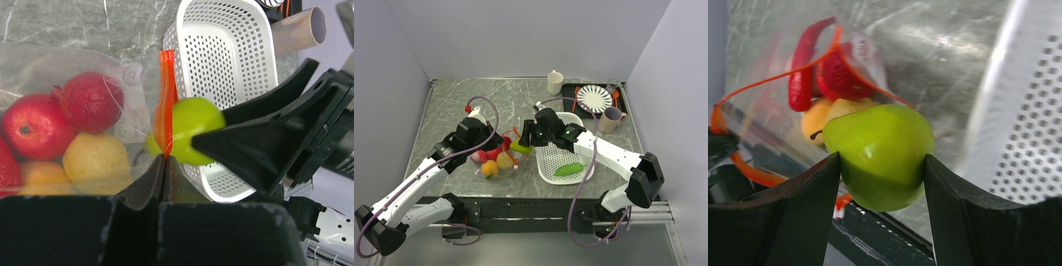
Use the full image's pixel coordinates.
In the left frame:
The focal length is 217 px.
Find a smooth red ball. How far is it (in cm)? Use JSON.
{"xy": [33, 130], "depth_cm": 22.3}
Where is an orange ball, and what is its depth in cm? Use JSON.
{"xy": [39, 175], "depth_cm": 22.9}
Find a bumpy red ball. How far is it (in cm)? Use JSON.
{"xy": [91, 99], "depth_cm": 25.4}
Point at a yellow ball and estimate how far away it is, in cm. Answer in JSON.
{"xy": [97, 161], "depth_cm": 25.0}
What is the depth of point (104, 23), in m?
0.330
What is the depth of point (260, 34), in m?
0.442
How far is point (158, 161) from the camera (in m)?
0.129
